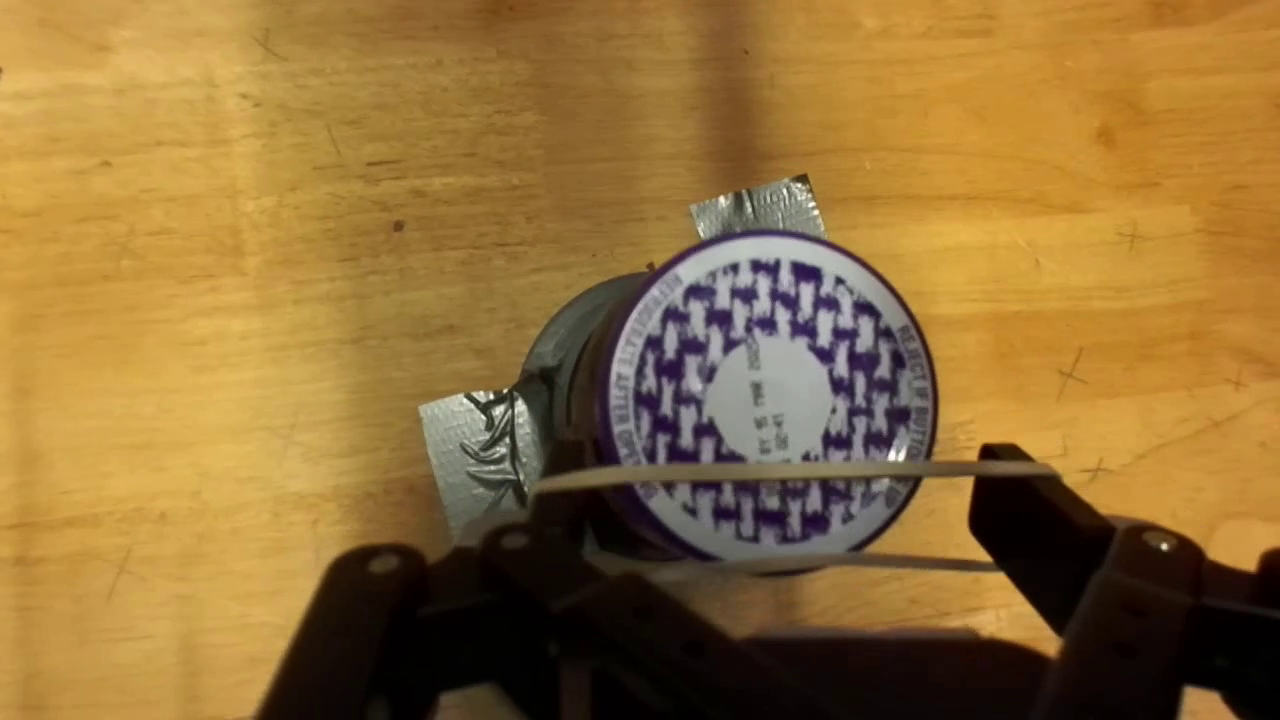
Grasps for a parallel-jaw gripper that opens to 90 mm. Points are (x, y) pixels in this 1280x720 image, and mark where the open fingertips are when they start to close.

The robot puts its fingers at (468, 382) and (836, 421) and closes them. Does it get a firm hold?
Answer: No

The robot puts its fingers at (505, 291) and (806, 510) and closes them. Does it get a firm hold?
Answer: No

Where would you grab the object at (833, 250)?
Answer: [[697, 216], [757, 604]]

